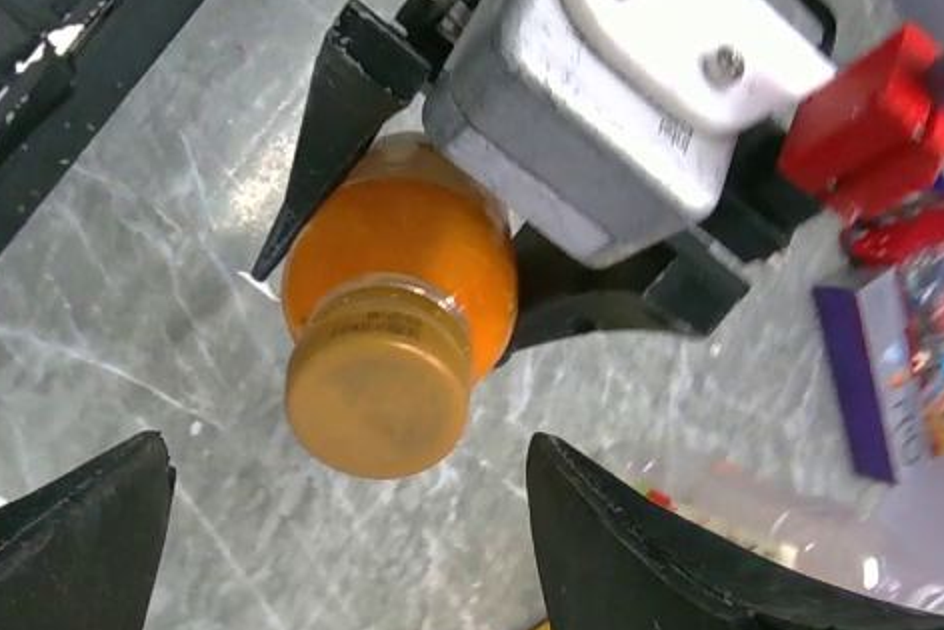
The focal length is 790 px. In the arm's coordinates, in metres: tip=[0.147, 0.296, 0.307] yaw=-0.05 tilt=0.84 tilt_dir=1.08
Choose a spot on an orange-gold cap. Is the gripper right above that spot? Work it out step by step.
Orange-gold cap: at (383, 361)
Going straight down, the gripper lands at: (306, 430)
Gap right in the image ≈ 0.011 m
Gap up in the image ≈ 0.016 m
Image right, in the arm's axes = (cos(yaw), sin(yaw)) = (cos(-0.05), sin(-0.05)) = (0.999, -0.050)
Image up, in the arm's axes = (-sin(yaw), cos(yaw)) = (0.050, 0.999)
Move = gap right × image right + gap up × image up = 0.011 × (0.999, -0.050) + 0.016 × (0.050, 0.999) = (0.012, 0.015) m
Target = tip + move = (0.147, 0.296) + (0.012, 0.015) = (0.159, 0.311) m
Distance to move = √(0.012² + 0.015²) = 0.019 m
Lined up (within 0.02 m)? 0.019 < 0.02, so yes
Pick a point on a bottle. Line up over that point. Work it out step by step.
Bottle: at (401, 275)
Going straight down, the gripper lands at: (306, 430)
Gap right in the image ≈ 0.026 m
Gap up in the image ≈ 0.032 m
Image right, in the arm's axes = (cos(yaw), sin(yaw)) = (cos(-0.05), sin(-0.05)) = (0.999, -0.050)
Image up, in the arm's axes = (-sin(yaw), cos(yaw)) = (0.050, 0.999)
Move = gap right × image right + gap up × image up = 0.026 × (0.999, -0.050) + 0.032 × (0.050, 0.999) = (0.028, 0.031) m
Target = tip + move = (0.147, 0.296) + (0.028, 0.031) = (0.175, 0.327) m
Distance to move = √(0.028² + 0.031²) = 0.042 m
Lined up to begin with (within 0.02 m)? 0.042 ≥ 0.02, so no
